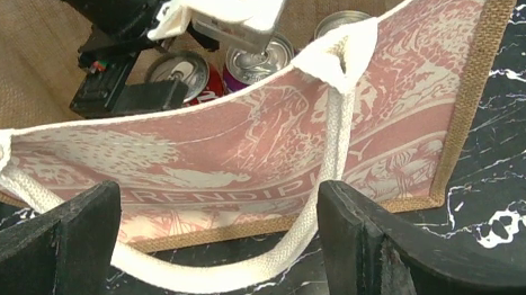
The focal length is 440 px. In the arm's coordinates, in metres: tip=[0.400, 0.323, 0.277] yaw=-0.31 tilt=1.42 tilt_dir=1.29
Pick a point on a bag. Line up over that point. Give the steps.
Bag: at (371, 110)
Where the gripper would land: (260, 281)
Error right in the image: about 0.070 m
Error up in the image: about 0.075 m
Image right, in the arm's axes = (cos(yaw), sin(yaw)) = (cos(-0.31), sin(-0.31)) = (0.952, -0.305)
Image up, in the arm's axes = (-sin(yaw), cos(yaw)) = (0.305, 0.952)
Move = error right * image right + error up * image up = 0.070 * (0.952, -0.305) + 0.075 * (0.305, 0.952) = (0.090, 0.050) m
Target = tip + move = (0.400, 0.323) + (0.090, 0.050) = (0.490, 0.373) m
Length of the move = sqrt(0.090^2 + 0.050^2) = 0.103 m
Lined up before moving (within 0.02 m)? 0.103 >= 0.02, so no
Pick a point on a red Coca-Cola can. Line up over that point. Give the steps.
Red Coca-Cola can: at (188, 66)
Where the gripper would land: (260, 281)
Error right in the image: about -0.051 m
Error up in the image: about 0.168 m
Image right, in the arm's axes = (cos(yaw), sin(yaw)) = (cos(-0.31), sin(-0.31)) = (0.952, -0.305)
Image up, in the arm's axes = (-sin(yaw), cos(yaw)) = (0.305, 0.952)
Move = error right * image right + error up * image up = -0.051 * (0.952, -0.305) + 0.168 * (0.305, 0.952) = (0.003, 0.175) m
Target = tip + move = (0.400, 0.323) + (0.003, 0.175) = (0.403, 0.498) m
Length of the move = sqrt(0.003^2 + 0.175^2) = 0.175 m
Lined up before moving (within 0.02 m)? 0.175 >= 0.02, so no
